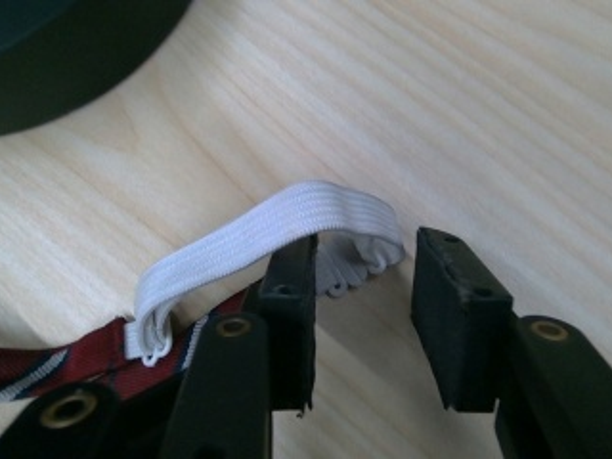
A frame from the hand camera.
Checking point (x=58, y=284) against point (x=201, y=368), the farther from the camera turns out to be point (x=58, y=284).
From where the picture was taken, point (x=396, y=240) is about 0.09 m away.
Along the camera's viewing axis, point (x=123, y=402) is 0.06 m out.
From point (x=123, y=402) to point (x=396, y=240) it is 0.06 m.
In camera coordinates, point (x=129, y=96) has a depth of 0.13 m.
